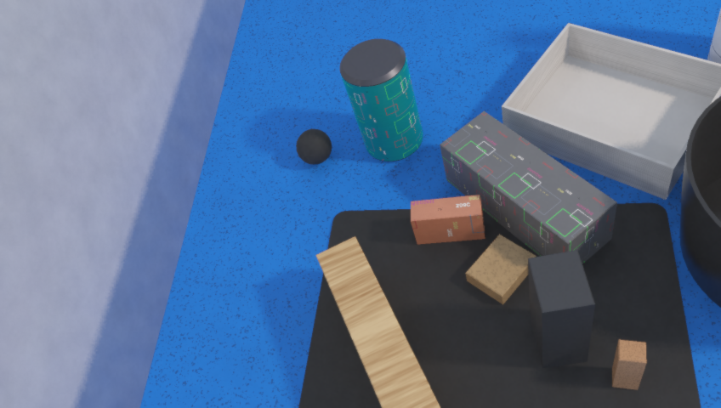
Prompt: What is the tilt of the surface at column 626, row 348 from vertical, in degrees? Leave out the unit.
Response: 90

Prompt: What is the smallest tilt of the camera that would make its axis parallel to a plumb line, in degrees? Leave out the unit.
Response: 38

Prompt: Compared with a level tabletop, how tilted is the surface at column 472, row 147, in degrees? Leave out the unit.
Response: 0

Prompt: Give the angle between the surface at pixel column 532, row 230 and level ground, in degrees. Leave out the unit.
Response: 90

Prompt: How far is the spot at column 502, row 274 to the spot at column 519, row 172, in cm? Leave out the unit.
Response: 9

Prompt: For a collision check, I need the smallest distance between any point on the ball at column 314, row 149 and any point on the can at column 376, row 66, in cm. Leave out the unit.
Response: 4

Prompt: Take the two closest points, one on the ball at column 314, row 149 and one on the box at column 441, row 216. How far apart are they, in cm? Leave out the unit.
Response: 13

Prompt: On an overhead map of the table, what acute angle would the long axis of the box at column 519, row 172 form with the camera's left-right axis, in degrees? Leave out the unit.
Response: 53

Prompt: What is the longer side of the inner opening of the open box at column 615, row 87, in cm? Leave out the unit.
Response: 17

